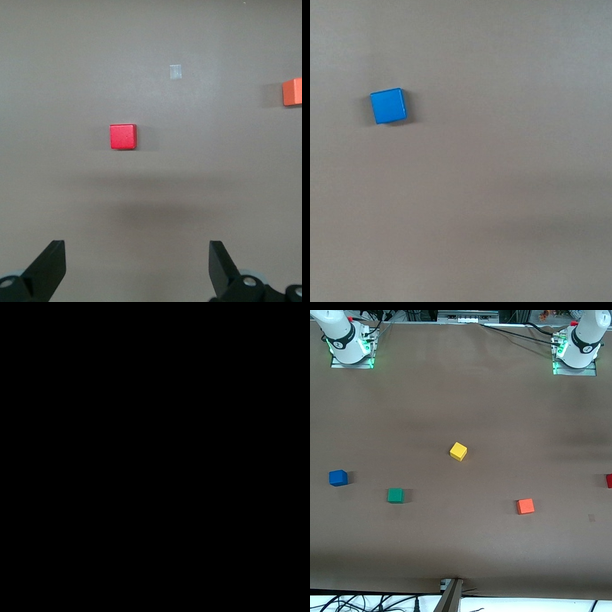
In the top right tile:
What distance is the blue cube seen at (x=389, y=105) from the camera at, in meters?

Depth: 0.55 m.

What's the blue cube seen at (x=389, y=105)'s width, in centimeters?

Around 5 cm across.

